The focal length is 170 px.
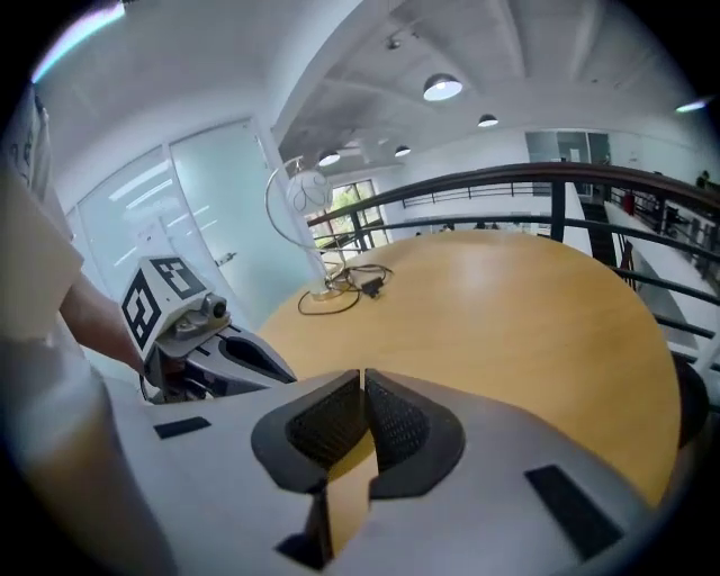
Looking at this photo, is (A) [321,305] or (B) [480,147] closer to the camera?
(A) [321,305]

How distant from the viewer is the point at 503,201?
13.010ft

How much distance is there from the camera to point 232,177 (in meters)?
1.240

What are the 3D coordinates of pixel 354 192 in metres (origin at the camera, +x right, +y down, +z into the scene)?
(-0.225, -3.079, 5.172)

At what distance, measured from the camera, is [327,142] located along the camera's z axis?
3.384 m

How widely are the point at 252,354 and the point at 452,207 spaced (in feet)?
21.625

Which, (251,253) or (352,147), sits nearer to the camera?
(251,253)

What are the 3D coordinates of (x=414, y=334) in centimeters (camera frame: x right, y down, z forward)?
(9.4, 8.6, 29.0)

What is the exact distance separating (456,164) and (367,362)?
6246 millimetres

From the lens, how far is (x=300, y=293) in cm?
61.0

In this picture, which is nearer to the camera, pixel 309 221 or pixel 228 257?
pixel 228 257

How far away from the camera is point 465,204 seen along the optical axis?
4822 millimetres

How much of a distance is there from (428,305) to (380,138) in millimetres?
5388

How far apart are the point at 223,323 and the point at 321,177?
40.8 cm

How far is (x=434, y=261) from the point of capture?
1.614 ft

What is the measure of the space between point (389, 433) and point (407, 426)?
18mm

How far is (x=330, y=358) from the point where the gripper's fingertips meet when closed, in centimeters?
22.3

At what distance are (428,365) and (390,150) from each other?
584.0 cm

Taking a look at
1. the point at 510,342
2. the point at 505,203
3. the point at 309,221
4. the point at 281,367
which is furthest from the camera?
the point at 505,203

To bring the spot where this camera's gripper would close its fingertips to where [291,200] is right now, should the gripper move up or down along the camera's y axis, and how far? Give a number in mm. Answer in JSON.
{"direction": "up", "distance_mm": 278}

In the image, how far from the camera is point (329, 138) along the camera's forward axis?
130.89 inches

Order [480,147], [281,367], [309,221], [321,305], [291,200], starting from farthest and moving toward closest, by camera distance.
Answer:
[480,147] > [309,221] > [321,305] > [291,200] > [281,367]

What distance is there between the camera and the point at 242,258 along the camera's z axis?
4.779 feet

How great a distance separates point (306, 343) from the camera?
1.191 feet

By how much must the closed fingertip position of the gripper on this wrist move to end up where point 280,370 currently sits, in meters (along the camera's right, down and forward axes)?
(-0.075, 0.033, 0.047)

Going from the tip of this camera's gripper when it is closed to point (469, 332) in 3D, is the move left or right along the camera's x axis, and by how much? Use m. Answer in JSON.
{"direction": "right", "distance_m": 0.186}

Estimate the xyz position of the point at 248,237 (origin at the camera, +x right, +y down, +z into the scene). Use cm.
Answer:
(-111.6, -47.9, 145.8)
